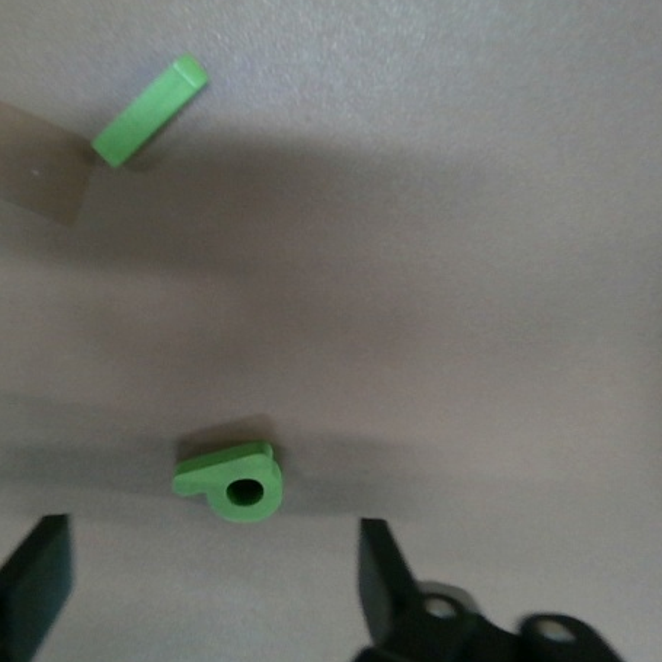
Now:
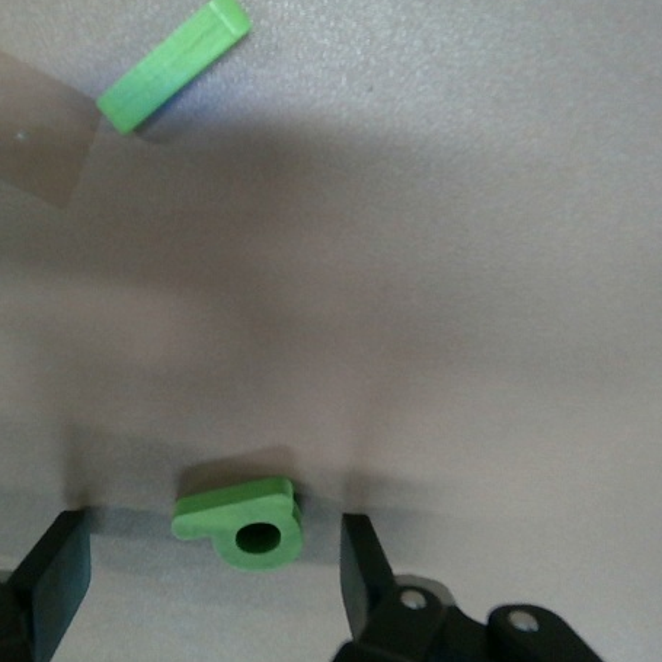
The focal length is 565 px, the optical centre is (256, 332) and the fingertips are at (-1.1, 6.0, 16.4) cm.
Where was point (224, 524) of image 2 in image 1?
[215, 481]
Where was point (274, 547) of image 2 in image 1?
[258, 500]
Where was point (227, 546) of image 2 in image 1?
[220, 500]
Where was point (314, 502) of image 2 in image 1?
[294, 460]
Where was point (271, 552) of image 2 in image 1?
[256, 504]
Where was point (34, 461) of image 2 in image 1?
[58, 434]
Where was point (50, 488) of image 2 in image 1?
[72, 456]
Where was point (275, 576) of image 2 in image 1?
[263, 527]
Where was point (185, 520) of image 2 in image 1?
[183, 478]
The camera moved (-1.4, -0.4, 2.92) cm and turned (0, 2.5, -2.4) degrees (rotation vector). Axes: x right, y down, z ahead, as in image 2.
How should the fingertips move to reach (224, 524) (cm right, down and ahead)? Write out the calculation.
In image 1: (215, 481)
Lens distortion: small
Without the rotation = (215, 481) rotated by (0, -2.5, 2.4) degrees = (184, 479)
Parallax in y = 479 - 524 = -45 px
Pixels from centre = 479 - 332 = 147 px
Depth = (focal length × move down - pixels from centre × move ahead) / parallax = (565 × (-0.4) - 147 × 2.92) / (-45) = (-226 - 429.24) / (-45) = -655.24 / (-45) = 14.6 cm
Right of the camera = (x - centre x) × depth / focal length = (224 - 256) × 14.6 / 565 = -0.8 cm
Down from the camera = (y - centre y) × depth / focal length = (524 - 332) × 14.6 / 565 = 5.0 cm
Offset = (right, down, depth) - fingertips = (-0.8, 5.0, 14.6) - (-1.1, 6.0, 16.4) = (0.3, -1.0, -1.8) cm
Between the fingers? maybe
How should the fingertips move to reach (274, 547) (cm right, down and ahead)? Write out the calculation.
In image 1: (258, 500)
Lens distortion: small
Without the rotation = (258, 500) rotated by (0, -2.5, 2.4) degrees = (226, 500)
Parallax in x = 226 - 274 = -48 px
Pixels from centre = 226 - 256 = -30 px
Depth = (focal length × move right - pixels from centre × move ahead) / parallax = (565 × (-1.4) - (-30) × 2.92) / (-48) = (-791 - (-87.6)) / (-48) = -703.4 / (-48) = 14.7 cm
Right of the camera = (x - centre x) × depth / focal length = (274 - 256) × 14.7 / 565 = 0.5 cm
Down from the camera = (y - centre y) × depth / focal length = (547 - 332) × 14.7 / 565 = 5.6 cm
Offset = (right, down, depth) - fingertips = (0.5, 5.6, 14.7) - (-1.1, 6.0, 16.4) = (1.6, -0.4, -1.7) cm
Between the fingers? yes
